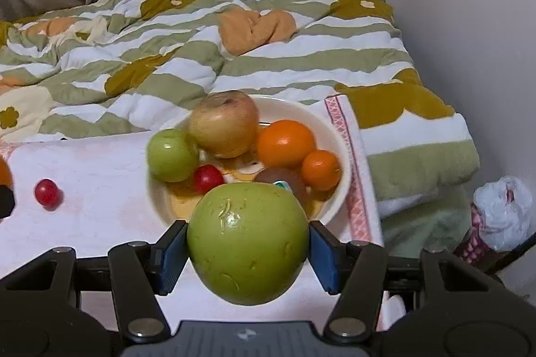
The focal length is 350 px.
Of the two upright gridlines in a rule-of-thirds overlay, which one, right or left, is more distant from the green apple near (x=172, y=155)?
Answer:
right
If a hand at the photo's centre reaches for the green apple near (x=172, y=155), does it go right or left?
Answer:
left
